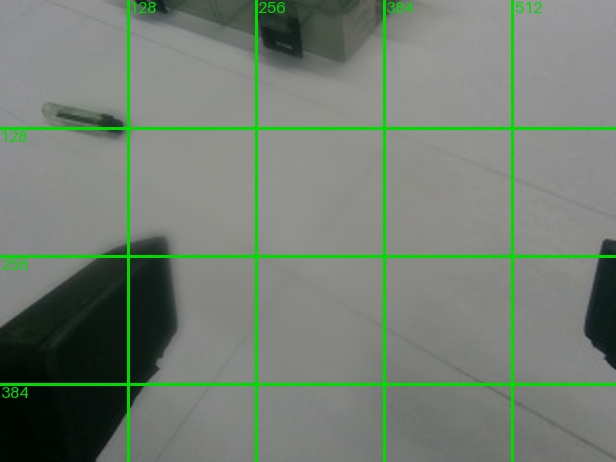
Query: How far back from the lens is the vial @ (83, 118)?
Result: Approximately 24.8 cm
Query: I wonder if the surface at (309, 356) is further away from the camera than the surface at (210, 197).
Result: No
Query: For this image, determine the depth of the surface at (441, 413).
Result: Approximately 14.7 cm
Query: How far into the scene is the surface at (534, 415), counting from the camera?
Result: Approximately 14.2 cm
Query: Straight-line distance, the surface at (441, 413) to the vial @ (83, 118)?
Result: Approximately 24.0 cm
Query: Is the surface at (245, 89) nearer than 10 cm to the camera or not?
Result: No
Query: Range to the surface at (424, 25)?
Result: Approximately 25.8 cm
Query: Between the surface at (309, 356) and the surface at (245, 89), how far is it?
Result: Approximately 16.3 cm
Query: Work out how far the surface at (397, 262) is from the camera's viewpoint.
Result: Approximately 17.9 cm
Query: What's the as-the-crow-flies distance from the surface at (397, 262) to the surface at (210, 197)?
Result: Approximately 9.8 cm
